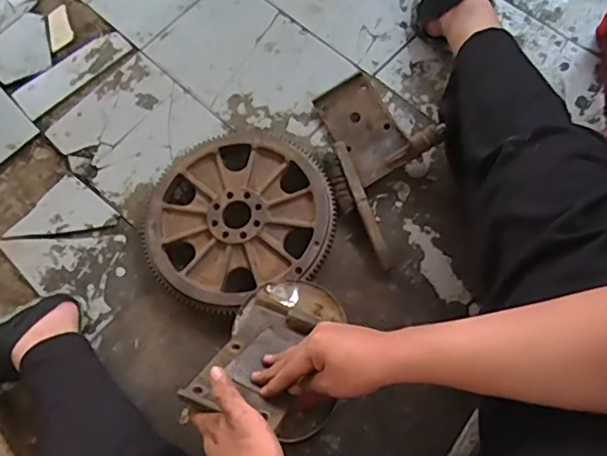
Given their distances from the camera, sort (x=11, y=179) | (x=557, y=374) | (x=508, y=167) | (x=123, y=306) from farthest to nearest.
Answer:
(x=11, y=179), (x=123, y=306), (x=508, y=167), (x=557, y=374)

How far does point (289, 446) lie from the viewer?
32.09 inches

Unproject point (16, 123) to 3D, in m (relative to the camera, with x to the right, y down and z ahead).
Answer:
(-0.533, -0.193, 1.048)

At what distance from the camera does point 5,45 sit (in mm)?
1113

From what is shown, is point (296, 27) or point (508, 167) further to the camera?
point (296, 27)

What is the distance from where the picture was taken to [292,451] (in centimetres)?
81.2

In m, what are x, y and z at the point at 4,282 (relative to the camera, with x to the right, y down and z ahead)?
(-0.507, 0.092, 0.957)

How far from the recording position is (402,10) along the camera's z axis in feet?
3.41

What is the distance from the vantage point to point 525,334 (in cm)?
49.5

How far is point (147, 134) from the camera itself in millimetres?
1033

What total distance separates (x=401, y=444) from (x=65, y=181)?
2.337 feet

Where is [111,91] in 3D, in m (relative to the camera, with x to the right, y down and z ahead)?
(-0.363, -0.257, 1.069)

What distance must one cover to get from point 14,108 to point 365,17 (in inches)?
26.79

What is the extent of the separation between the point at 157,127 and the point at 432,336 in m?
0.69

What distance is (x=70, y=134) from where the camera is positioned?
104.1cm

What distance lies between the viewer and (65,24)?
112.1cm

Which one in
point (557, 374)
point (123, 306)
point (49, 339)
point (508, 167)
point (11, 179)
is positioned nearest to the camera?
point (557, 374)

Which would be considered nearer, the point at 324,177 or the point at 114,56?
the point at 324,177

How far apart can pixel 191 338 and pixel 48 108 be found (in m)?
0.53

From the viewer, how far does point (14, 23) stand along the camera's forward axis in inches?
44.47

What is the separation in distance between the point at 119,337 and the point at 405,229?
19.30 inches

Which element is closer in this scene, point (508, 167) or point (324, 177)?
point (508, 167)

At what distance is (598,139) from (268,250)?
1.579ft
